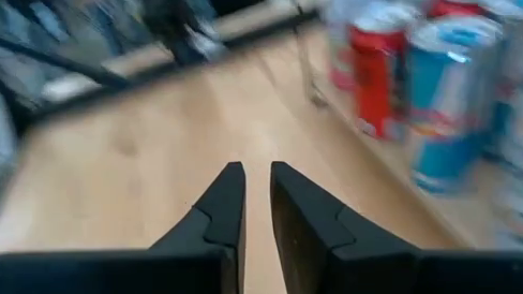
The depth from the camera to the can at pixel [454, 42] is 22.2 cm.
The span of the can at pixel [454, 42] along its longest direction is 13.9 cm.
